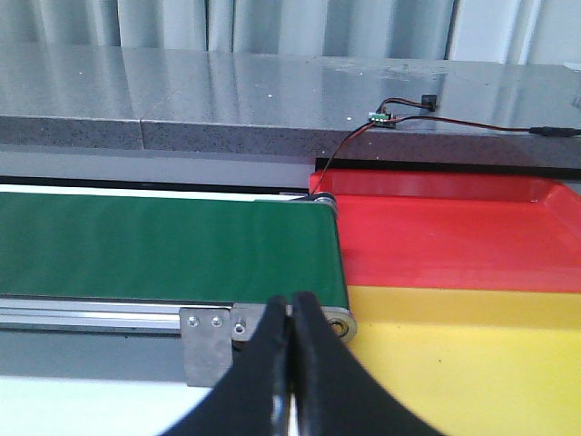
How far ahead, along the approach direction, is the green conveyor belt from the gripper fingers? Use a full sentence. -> The forward offset of the green conveyor belt from the gripper's fingertips along the tool axis is 21.4 cm.
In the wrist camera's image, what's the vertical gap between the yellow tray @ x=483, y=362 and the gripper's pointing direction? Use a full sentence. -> For the arm to point straight at the yellow tray @ x=483, y=362, its up/down shift in the gripper's own frame is 15.7 cm down.
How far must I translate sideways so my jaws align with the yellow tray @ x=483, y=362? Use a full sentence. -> With respect to the gripper tips, the lateral displacement of the yellow tray @ x=483, y=362 is 14.3 cm to the right.
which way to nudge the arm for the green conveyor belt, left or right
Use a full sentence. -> To bring the tool in line with the green conveyor belt, nudge it left.
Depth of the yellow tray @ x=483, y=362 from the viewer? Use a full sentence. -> The picture puts the yellow tray @ x=483, y=362 at a depth of 33.9 cm.
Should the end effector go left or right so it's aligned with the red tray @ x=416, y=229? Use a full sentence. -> To line up with the red tray @ x=416, y=229, the gripper must shift right.
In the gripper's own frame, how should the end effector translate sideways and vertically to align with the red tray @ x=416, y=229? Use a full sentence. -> The alignment correction needed for the red tray @ x=416, y=229 in gripper coordinates is 14.5 cm to the right and 13.7 cm down.
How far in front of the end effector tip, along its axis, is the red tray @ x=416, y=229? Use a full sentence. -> The along-axis distance from the fingertips to the red tray @ x=416, y=229 works out to 38.6 cm.
